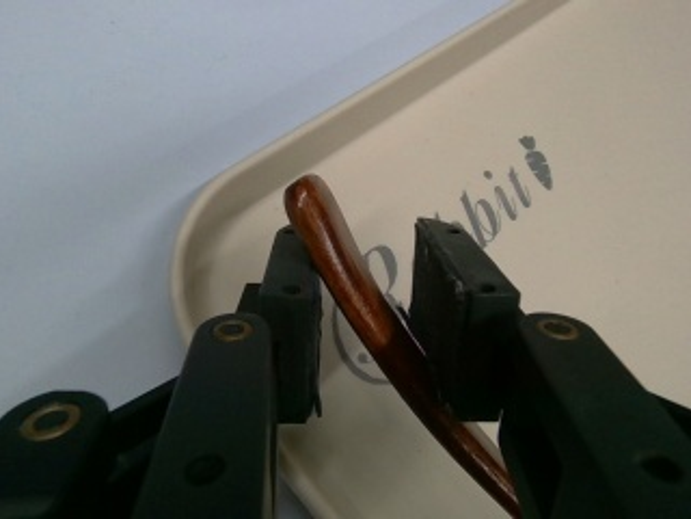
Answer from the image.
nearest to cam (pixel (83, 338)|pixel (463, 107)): pixel (83, 338)
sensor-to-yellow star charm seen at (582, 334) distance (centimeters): No yellow star charm in this image.
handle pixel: (337, 254)
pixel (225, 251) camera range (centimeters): 12
